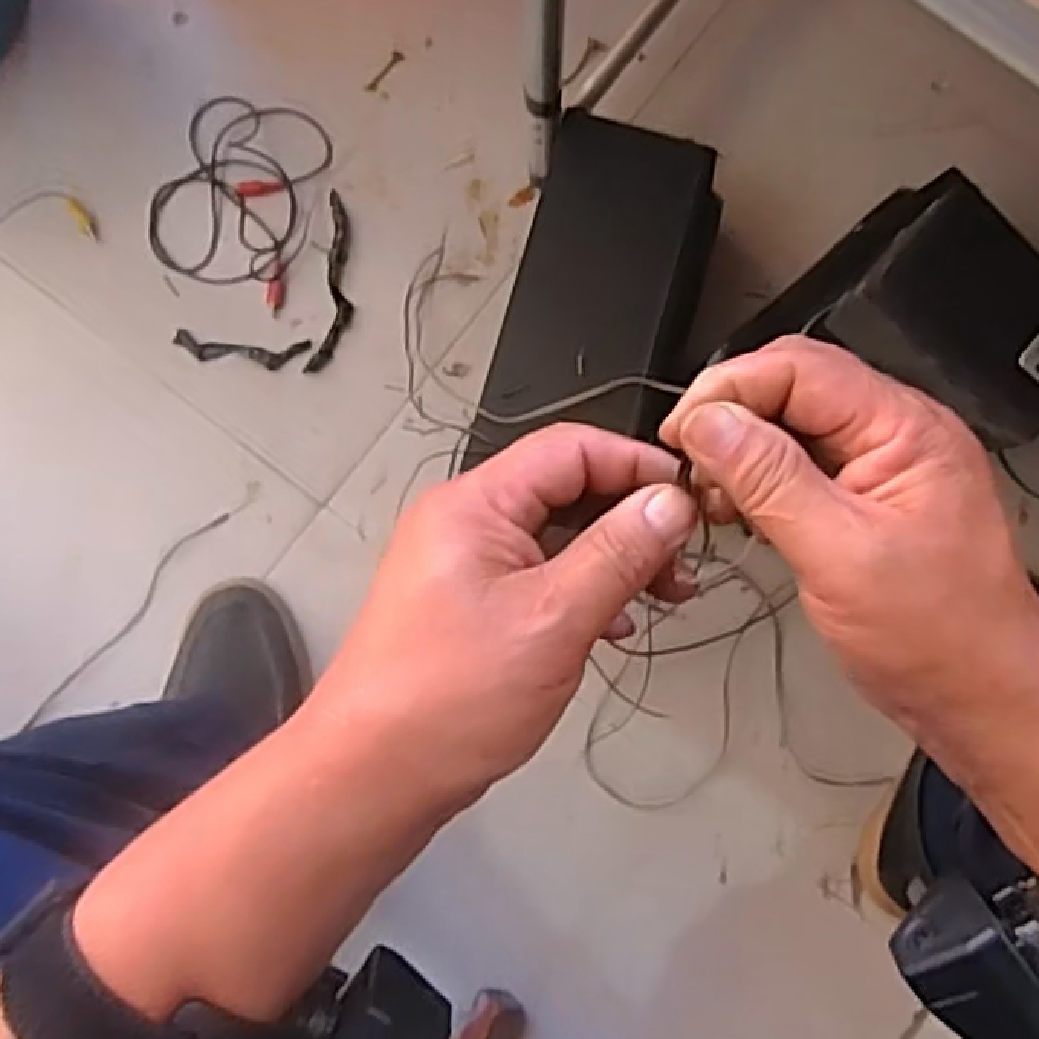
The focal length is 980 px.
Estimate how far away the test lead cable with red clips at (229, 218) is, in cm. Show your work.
Edges: (272, 106), (210, 288)
True size ~ 15.8 cm
Size in the image = sqrt((272 - 210)**2 + (288 - 106)**2) = 192 px
Distance from the camera = focal length * true size / size in the image = 980 * 15.8 / 192 = 80.6 cm
